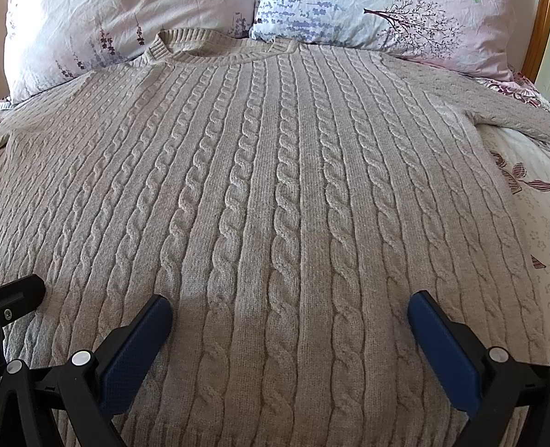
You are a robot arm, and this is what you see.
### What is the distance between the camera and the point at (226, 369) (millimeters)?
94 millimeters.

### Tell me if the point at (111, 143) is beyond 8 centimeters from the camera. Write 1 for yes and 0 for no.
1

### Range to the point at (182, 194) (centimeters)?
15.2 centimeters.

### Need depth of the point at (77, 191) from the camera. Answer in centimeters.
16.2 centimeters.

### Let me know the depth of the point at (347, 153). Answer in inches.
6.7 inches.

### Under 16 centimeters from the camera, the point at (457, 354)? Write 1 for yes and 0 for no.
1

